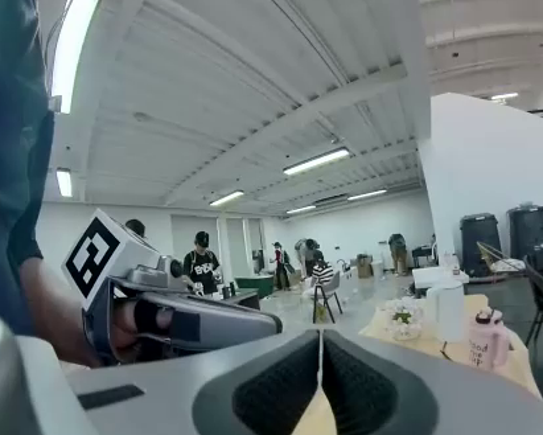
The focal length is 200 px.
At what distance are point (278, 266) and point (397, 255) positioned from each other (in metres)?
3.055

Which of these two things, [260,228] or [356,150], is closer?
[356,150]

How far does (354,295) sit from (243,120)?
397.8cm

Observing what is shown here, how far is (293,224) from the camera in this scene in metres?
5.303

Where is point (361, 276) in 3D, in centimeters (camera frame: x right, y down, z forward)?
(221.2, 149.6, 448.9)

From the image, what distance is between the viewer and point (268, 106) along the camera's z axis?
7.520ft

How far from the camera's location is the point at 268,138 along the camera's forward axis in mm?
2625

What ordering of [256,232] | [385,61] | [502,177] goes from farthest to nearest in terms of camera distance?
[256,232]
[502,177]
[385,61]

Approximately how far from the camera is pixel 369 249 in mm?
4486

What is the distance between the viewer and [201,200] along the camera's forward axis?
4979 millimetres

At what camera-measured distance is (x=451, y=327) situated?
55.1 centimetres

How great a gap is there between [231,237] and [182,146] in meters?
2.773

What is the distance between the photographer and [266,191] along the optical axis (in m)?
4.830

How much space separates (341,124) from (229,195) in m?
2.761

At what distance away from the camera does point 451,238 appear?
7.299 feet

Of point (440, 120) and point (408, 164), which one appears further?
point (408, 164)

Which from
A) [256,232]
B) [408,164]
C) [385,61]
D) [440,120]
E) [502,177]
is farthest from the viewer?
[256,232]

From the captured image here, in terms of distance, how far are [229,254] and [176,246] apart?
1.337 m

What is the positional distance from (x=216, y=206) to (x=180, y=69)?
3805 mm

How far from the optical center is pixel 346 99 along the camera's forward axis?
190.9 centimetres

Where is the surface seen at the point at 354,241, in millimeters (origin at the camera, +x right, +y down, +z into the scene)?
(2059, 587, 4636)

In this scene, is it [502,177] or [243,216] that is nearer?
[502,177]

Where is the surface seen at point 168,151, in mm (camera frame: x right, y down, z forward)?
(-1625, -1024, 3037)
